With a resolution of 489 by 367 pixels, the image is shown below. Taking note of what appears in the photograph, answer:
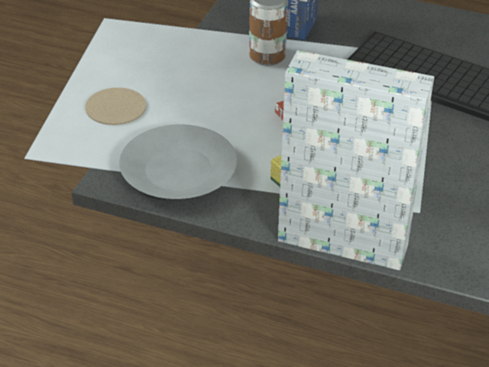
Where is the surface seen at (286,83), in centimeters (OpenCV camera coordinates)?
(5.3, -12.8, 133.0)

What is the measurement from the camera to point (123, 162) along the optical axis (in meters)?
1.613

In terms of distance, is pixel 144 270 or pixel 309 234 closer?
pixel 309 234

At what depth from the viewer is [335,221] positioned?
57.10 inches

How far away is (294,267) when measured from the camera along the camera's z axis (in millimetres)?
2699

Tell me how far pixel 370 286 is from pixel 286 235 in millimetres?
1198

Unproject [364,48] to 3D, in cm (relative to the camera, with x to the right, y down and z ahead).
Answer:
(21.5, -24.3, 187.0)

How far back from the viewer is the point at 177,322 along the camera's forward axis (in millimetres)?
2552

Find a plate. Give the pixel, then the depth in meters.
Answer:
(178, 161), 1.641 meters

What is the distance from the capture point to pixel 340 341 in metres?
2.511

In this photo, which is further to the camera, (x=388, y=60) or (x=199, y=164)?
(x=388, y=60)

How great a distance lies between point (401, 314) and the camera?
8.462 ft

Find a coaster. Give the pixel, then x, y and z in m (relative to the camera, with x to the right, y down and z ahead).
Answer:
(115, 106), at (-0.217, -0.129, 1.750)

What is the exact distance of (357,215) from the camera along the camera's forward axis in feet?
4.692

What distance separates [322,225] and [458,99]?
43.9cm

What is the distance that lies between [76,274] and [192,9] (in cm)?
133.0

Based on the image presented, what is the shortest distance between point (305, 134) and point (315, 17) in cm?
64.9

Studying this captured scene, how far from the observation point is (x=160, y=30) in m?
1.939

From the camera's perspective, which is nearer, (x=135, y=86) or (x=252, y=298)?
(x=135, y=86)
